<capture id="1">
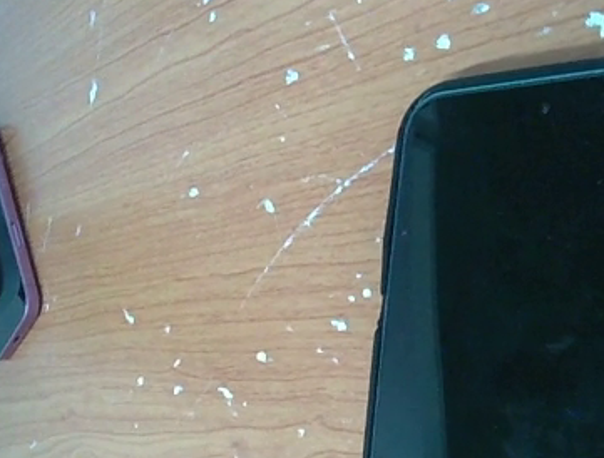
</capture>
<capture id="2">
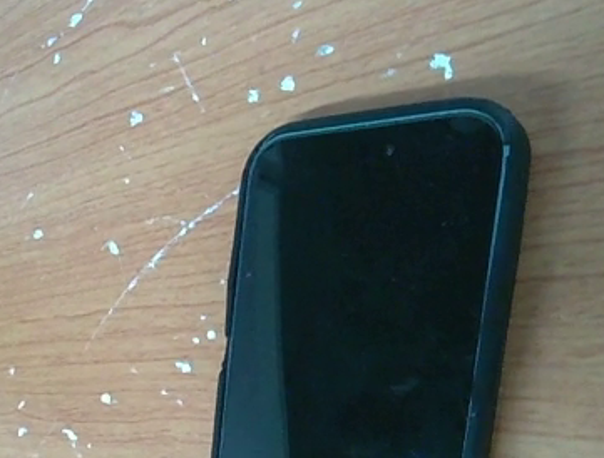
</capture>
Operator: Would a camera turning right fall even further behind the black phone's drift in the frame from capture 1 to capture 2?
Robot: Yes.
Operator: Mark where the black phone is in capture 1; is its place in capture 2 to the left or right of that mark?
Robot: Left.
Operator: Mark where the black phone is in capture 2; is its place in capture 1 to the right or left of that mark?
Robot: Right.
